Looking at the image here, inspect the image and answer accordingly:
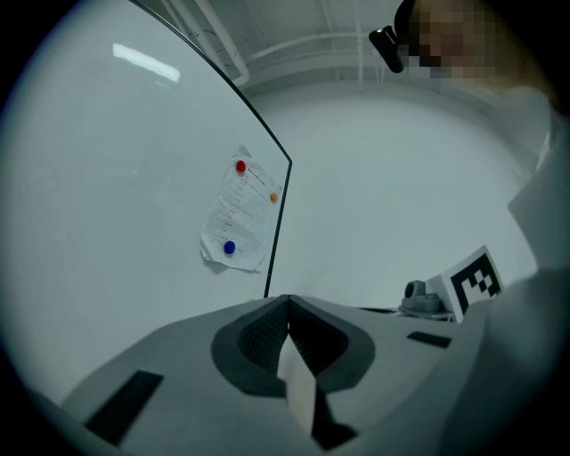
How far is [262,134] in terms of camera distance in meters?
0.386

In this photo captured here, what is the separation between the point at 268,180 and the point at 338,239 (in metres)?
0.392

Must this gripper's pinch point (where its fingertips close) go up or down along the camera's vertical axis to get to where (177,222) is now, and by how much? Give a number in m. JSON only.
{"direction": "up", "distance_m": 0.064}

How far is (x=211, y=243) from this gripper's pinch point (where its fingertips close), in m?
0.218

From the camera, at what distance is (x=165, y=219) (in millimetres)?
178

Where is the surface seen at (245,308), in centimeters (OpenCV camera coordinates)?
(-2.7, 5.3, 8.0)

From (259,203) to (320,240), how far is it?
34.4 cm

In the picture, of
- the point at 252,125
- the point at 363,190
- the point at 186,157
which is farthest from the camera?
the point at 363,190

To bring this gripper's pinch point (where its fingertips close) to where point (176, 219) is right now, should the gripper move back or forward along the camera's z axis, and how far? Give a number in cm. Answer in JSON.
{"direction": "forward", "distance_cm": 8.5}

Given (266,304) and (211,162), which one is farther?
(211,162)

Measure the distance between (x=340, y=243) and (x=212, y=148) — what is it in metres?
0.572

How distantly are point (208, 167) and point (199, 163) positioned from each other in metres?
0.023

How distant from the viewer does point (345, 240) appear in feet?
1.869

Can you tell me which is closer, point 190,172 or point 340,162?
point 190,172

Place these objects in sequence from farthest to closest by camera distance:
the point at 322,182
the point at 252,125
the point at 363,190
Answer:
1. the point at 322,182
2. the point at 363,190
3. the point at 252,125

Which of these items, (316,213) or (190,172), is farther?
(316,213)

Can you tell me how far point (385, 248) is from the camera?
0.506 m

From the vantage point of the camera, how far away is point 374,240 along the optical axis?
53.0cm

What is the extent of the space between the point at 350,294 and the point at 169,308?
585 millimetres

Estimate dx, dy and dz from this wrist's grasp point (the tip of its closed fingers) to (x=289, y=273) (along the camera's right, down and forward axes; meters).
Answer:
(0.006, 0.154, 0.486)

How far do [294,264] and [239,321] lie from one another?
0.555 metres

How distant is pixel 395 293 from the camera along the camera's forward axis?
17.10 inches

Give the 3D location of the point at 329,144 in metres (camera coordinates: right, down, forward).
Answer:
(0.288, -0.551, 0.776)

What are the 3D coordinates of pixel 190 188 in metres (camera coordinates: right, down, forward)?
(-0.177, -0.075, 0.213)

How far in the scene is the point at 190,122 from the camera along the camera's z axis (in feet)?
0.627

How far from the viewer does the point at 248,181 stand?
34.4 centimetres

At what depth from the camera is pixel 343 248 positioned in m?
0.561
